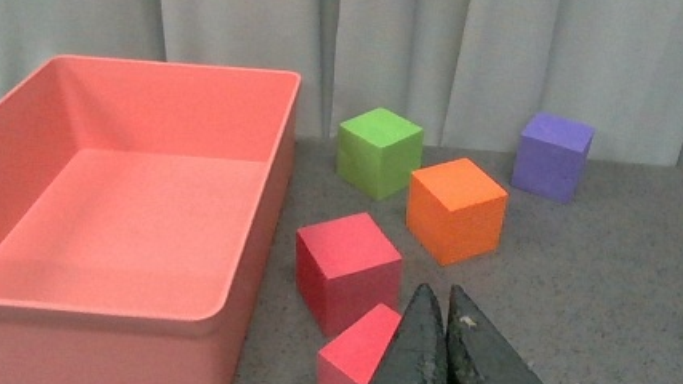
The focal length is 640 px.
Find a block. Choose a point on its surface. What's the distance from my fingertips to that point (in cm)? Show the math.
Where the fingertips would meet: pixel (436, 308), depth ~ 10.2 cm
Block: pixel (456, 205), depth ~ 51.7 cm
Ahead = object depth - fingertip depth = 51.7 - 10.2 = 41.5 cm
Right of the fingertips ~ 5.9 cm
Down from the fingertips ~ -0.8 cm
Distance = sqrt(ahead**2 + right**2 + down**2) = sqrt(41.5**2 + 5.9**2 + (-0.8)**2) = 41.9 cm
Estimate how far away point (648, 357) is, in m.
0.473
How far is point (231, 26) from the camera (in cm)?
65.9
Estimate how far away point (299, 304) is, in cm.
49.8
